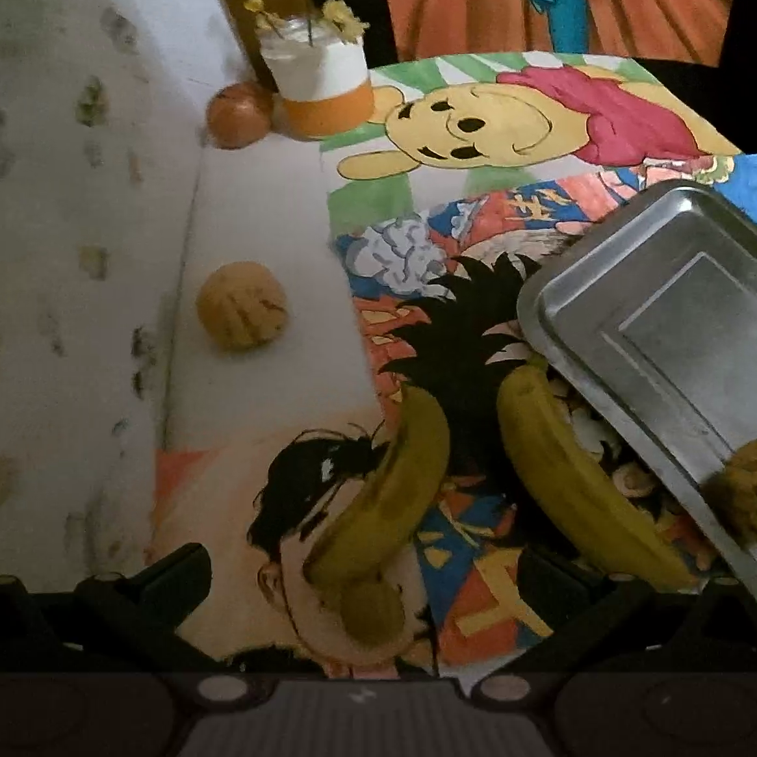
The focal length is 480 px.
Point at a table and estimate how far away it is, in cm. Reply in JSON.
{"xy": [262, 384], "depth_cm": 27.4}
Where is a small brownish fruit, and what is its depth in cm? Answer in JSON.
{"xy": [370, 615], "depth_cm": 19.5}
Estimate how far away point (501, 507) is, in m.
0.22
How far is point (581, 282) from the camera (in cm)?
25.5
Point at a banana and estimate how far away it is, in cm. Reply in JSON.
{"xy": [386, 495], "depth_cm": 20.4}
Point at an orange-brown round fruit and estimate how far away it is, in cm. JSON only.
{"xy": [238, 115], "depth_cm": 35.1}
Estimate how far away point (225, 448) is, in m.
0.26
